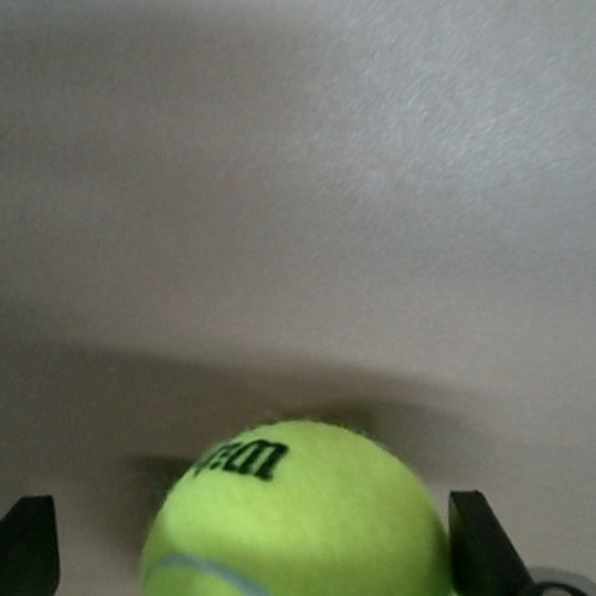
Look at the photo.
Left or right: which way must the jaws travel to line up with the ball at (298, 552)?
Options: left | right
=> right
